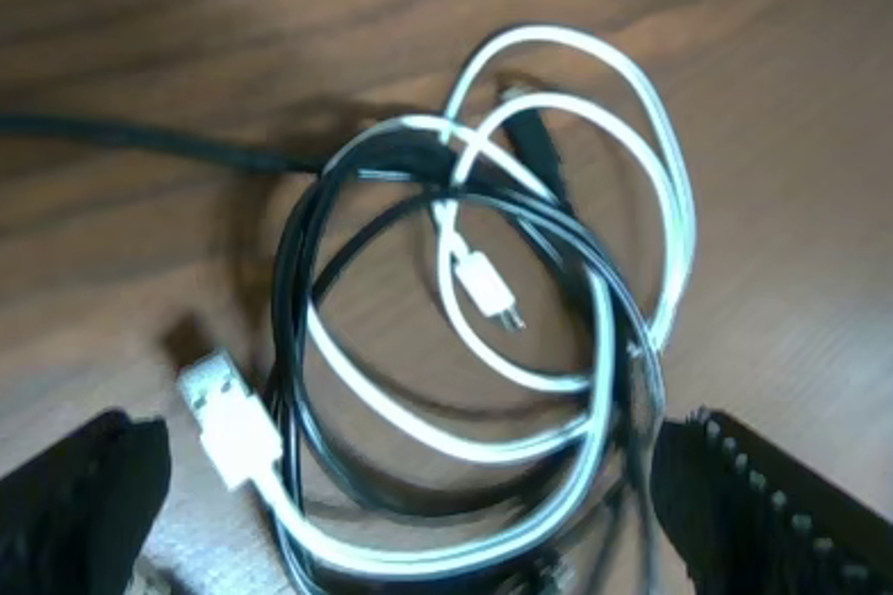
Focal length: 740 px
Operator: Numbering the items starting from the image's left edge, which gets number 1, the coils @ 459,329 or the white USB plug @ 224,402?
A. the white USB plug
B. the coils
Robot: A. the white USB plug
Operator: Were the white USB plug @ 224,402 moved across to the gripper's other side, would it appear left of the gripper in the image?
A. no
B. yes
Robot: A. no
